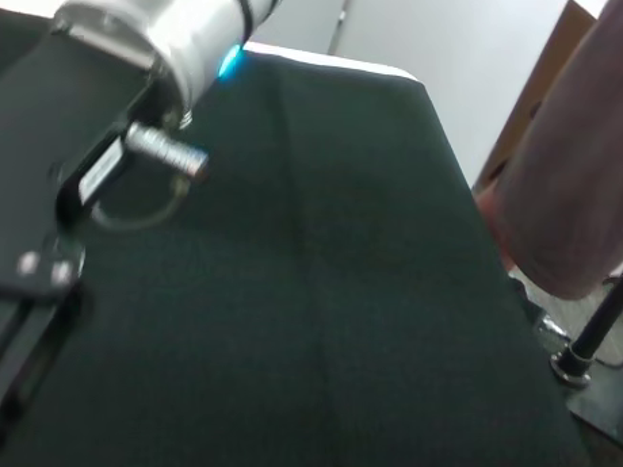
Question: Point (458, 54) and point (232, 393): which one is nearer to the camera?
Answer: Point (232, 393)

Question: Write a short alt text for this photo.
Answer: Robot arm over a dark cloth-covered table

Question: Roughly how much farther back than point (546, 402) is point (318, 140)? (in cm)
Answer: About 16.4 centimetres

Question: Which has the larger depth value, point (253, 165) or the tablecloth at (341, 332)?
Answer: Point (253, 165)

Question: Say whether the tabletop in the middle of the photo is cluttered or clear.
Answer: mostly clear

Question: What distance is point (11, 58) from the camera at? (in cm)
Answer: About 64.8 centimetres

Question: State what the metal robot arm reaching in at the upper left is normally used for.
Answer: moving and handling objects

